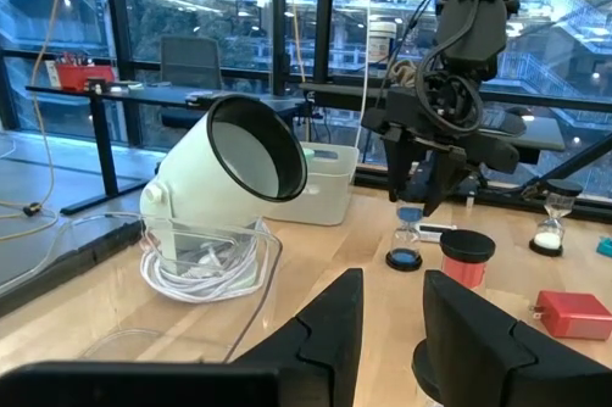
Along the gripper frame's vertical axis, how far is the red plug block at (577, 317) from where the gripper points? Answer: down: 161 mm
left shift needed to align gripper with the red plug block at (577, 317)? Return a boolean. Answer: false
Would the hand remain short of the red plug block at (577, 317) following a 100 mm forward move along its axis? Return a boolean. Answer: true
